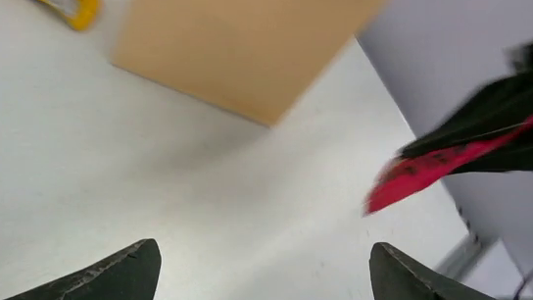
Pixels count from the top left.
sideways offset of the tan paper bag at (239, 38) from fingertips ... left: 3.2 centimeters
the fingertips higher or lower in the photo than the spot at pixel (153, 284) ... higher
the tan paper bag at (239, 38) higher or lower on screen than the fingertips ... higher
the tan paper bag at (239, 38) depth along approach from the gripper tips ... 27.6 centimeters
